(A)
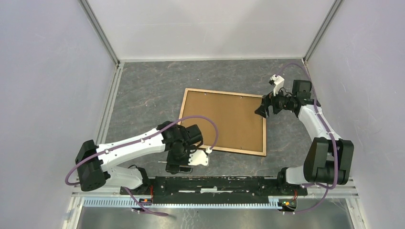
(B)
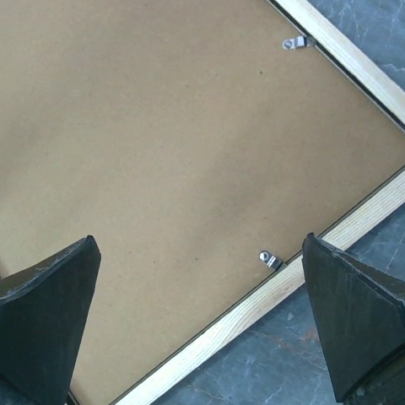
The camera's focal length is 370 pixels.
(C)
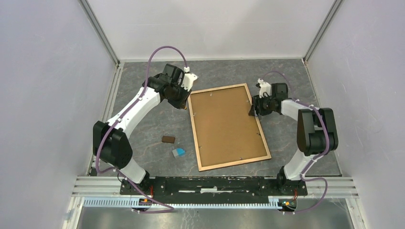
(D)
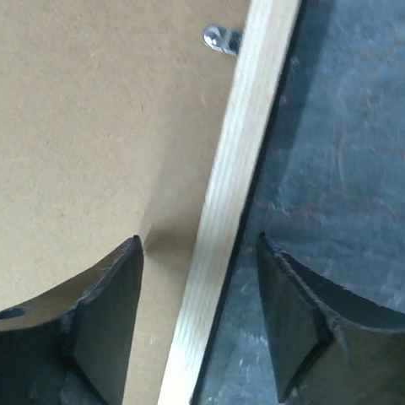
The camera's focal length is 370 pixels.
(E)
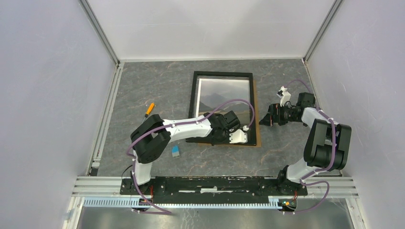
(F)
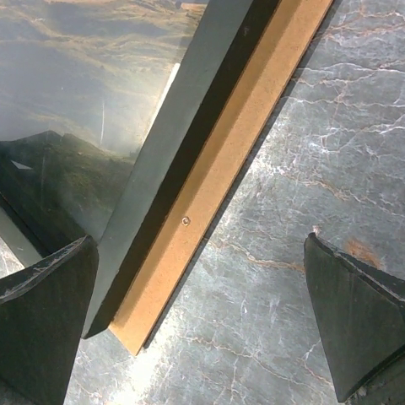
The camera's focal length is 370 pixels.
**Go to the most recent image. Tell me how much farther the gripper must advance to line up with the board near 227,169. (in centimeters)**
5.2cm

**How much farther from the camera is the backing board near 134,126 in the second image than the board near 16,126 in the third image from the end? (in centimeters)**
11.3cm

